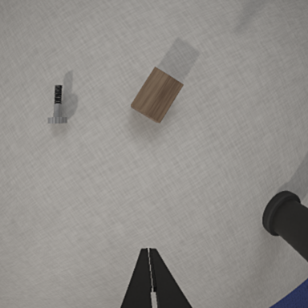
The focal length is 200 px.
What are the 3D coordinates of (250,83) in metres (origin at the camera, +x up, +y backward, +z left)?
(0.112, -0.288, -0.157)

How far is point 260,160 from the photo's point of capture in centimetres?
31.1

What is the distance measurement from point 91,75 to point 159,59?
100mm

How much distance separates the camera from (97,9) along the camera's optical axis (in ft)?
0.811

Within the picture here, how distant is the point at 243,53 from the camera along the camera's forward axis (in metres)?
0.279

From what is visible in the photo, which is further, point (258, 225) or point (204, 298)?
point (204, 298)

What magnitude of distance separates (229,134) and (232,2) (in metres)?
0.235

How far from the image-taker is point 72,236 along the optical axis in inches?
11.96

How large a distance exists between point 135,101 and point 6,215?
30.6 cm

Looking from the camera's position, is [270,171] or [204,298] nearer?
[270,171]

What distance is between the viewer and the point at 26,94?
0.849 feet

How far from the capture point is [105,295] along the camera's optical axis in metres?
0.333

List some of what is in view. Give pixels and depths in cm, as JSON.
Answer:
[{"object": "bolt", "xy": [58, 107], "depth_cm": 25.0}, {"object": "block", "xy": [156, 95], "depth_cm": 23.0}]

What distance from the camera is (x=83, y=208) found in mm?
297

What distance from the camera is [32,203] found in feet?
0.944

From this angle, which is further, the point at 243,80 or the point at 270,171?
the point at 270,171

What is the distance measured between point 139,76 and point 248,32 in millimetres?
204

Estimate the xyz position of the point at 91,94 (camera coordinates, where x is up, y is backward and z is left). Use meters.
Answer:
(0.084, -0.270, 0.089)
